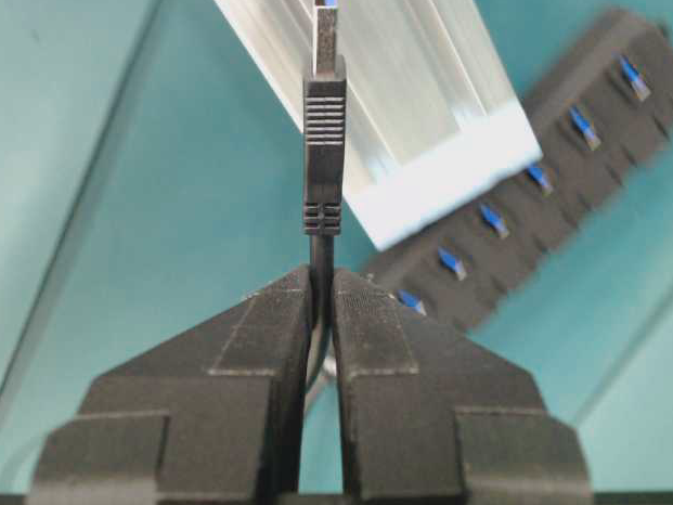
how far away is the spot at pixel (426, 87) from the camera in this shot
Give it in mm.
214 millimeters.

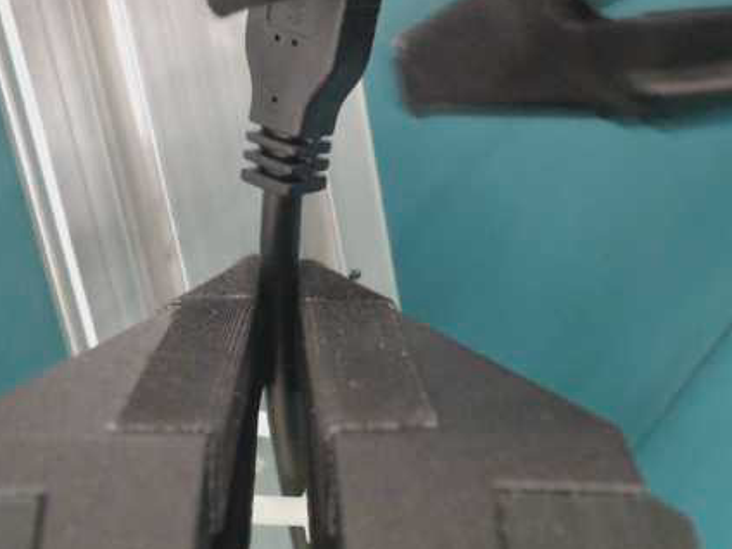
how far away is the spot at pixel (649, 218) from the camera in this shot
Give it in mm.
277 millimeters.

